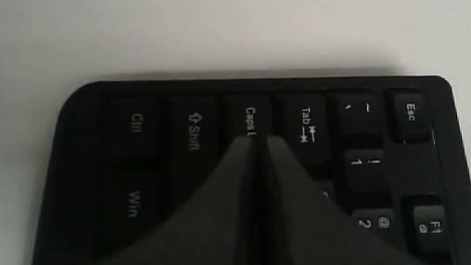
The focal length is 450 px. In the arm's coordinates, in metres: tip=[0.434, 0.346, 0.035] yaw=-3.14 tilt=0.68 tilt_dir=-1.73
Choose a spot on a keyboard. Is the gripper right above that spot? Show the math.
Keyboard: at (137, 144)
Where the gripper would land: (237, 197)
Error right in the picture ≈ -0.034 m
Error up in the picture ≈ 0.015 m
Picture right, in the arm's axes = (cos(yaw), sin(yaw)) = (cos(-3.14), sin(-3.14)) = (-1.000, -0.002)
Picture up, in the arm's axes = (-sin(yaw), cos(yaw)) = (0.002, -1.000)
Move = error right × picture right + error up × picture up = -0.034 × (-1.000, -0.002) + 0.015 × (0.002, -1.000) = (0.034, -0.015) m
Target = tip + move = (0.434, 0.346) + (0.034, -0.015) = (0.468, 0.331) m
Distance to move = √(0.034² + (-0.015)²) = 0.037 m
Lined up (within 0.02 m)? 0.037 ≥ 0.02, so no
